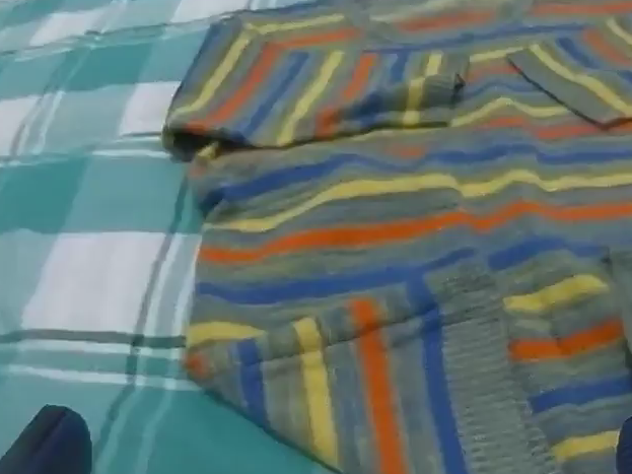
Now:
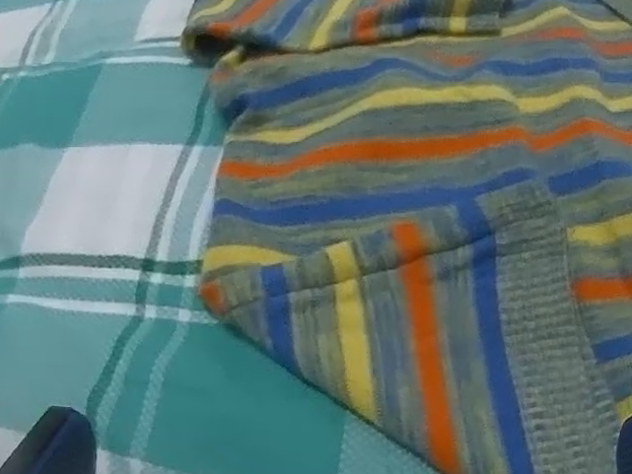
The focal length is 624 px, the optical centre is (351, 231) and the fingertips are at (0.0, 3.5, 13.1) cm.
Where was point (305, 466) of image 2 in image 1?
out of view
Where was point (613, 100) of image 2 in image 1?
[550, 182]
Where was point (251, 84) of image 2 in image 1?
[225, 178]
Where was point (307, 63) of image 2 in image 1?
[275, 158]
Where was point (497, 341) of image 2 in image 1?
[444, 398]
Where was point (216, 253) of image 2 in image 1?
[198, 329]
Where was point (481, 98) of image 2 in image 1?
[429, 187]
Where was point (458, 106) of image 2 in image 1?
[409, 194]
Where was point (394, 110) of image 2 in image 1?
[352, 200]
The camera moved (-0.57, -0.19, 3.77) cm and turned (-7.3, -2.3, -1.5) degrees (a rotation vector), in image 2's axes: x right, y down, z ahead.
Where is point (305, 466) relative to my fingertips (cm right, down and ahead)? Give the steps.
In image 1: out of view, so can't triangulate
Depth ≈ 20.3 cm
Right of the camera ≈ -1.6 cm
Down from the camera ≈ 8.1 cm
Offset = (right, down, depth) - fingertips = (-1.6, 8.1, 20.3) - (0.0, 3.5, 13.1) = (-1.6, 4.6, 7.2) cm
Is that point where the fingertips would close? no
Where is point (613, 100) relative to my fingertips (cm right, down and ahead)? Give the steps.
In image 1: (550, 182)
Lens distortion: too large to triangulate
Depth ≈ 28.7 cm
Right of the camera ≈ 13.0 cm
Down from the camera ≈ -6.5 cm
Offset = (right, down, depth) - fingertips = (13.0, -6.5, 28.7) - (0.0, 3.5, 13.1) = (13.0, -10.0, 15.6) cm
Is that point where the fingertips would close? no
